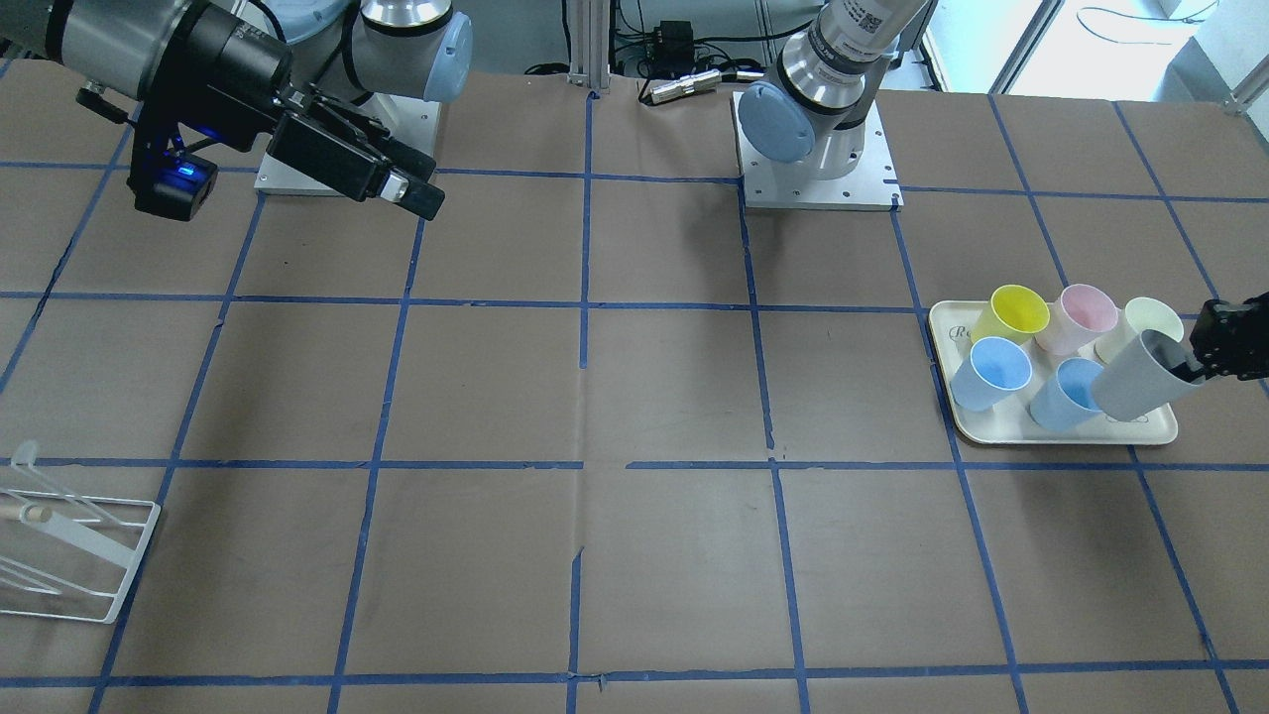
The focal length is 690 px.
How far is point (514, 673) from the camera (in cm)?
73.5
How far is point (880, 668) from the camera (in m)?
0.748
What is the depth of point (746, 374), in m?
0.932
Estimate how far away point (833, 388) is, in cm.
91.6
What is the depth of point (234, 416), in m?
0.863
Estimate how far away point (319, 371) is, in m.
0.902
